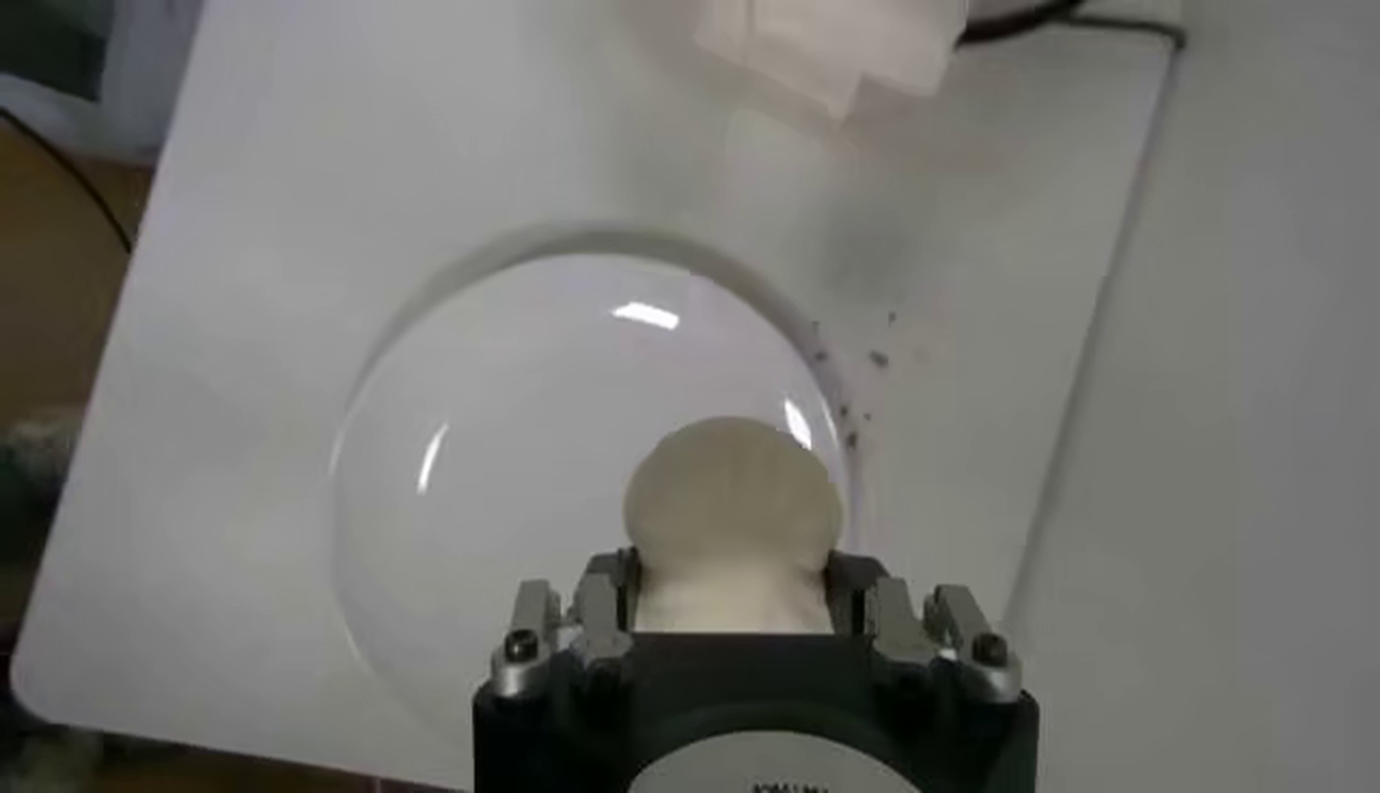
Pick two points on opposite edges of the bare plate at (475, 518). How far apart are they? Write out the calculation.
True size ≈ 29.3 cm
Edge pixels: (345, 618), (755, 307)
Apparent size = √((755 - 345)² + (618 - 307)²) = 515 px
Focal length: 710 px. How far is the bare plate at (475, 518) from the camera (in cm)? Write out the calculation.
Distance = focal length · true size / apparent size = 710 · 29.3 / 515 = 40.4 cm
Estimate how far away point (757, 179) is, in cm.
43.8
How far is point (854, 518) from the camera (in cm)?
44.0
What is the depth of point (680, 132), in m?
0.43
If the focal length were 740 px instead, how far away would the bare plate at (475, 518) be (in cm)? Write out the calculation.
Distance = focal length · true size / apparent size = 740 · 29.3 / 515 = 42.1 cm
